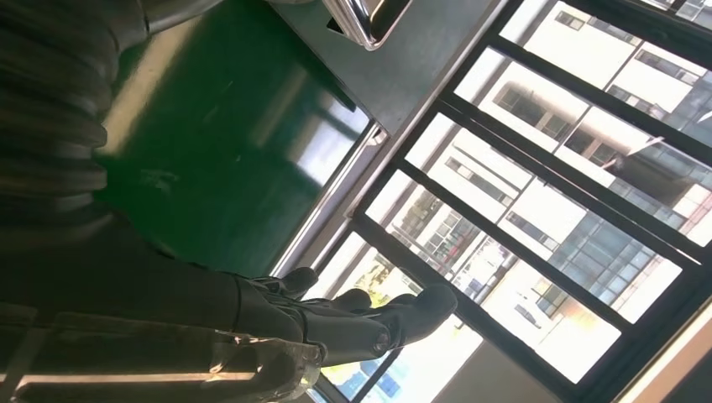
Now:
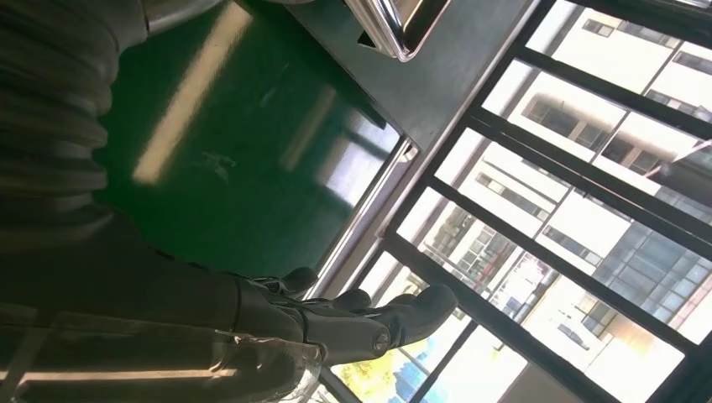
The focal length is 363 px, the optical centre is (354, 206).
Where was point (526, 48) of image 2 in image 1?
[499, 36]
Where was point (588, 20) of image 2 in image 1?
[560, 12]
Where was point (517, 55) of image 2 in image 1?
[491, 43]
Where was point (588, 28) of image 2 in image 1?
[561, 20]
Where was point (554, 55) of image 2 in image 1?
[526, 46]
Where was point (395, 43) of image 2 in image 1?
[361, 32]
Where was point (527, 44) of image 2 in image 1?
[501, 33]
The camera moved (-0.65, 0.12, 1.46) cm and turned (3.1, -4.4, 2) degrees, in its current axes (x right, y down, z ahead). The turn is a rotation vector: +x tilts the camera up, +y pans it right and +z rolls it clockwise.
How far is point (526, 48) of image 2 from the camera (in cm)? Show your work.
Same point in image 1: (499, 36)
Lens distortion: small
Corrected for the turn = (499, 36) rotated by (-3.1, 4.4, -2) degrees = (523, 49)
Parallax in x = 523 - 526 = -3 px, too small to triangulate
Estimated depth ≈ 203.2 cm
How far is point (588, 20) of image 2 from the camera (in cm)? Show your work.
Same point in image 1: (560, 12)
Lens distortion: small
Corrected for the turn = (560, 12) rotated by (-3.1, 4.4, -2) degrees = (585, 21)
Parallax in x = 585 - 588 = -3 px, too small to triangulate
Estimated depth ≈ 192.1 cm
